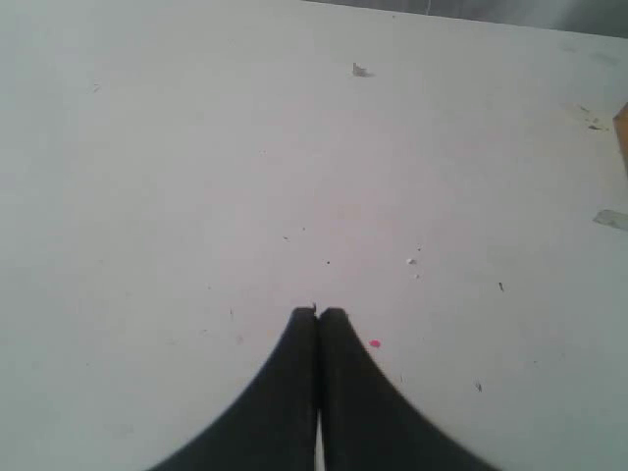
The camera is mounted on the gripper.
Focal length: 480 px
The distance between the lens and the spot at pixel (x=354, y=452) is 6.2cm.
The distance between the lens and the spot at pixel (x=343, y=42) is 55.6cm.
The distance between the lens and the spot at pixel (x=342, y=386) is 8.1cm.
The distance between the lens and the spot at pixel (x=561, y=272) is 31.6cm.
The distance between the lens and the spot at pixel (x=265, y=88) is 47.0cm.
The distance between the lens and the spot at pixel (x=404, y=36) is 58.0cm.
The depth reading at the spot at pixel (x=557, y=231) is 34.6cm.
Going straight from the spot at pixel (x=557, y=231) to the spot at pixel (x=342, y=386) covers 31.5cm.
